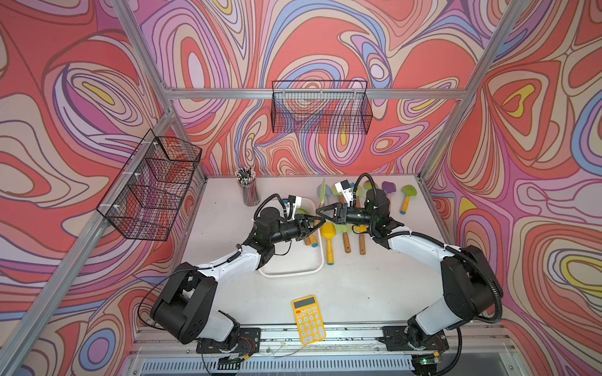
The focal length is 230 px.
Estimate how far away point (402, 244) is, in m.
0.601
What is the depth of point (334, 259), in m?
0.936
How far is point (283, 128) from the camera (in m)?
1.064
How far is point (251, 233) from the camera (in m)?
0.683
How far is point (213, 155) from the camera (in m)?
1.162
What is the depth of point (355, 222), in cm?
73.1
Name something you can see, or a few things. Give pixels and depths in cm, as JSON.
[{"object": "pencil cup", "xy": [245, 175], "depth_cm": 97.2}]
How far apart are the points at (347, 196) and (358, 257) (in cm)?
31.9
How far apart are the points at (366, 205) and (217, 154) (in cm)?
80.6
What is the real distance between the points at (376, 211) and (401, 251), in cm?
12.7
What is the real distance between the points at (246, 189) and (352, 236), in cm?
50.8
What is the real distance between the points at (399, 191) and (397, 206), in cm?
10.0
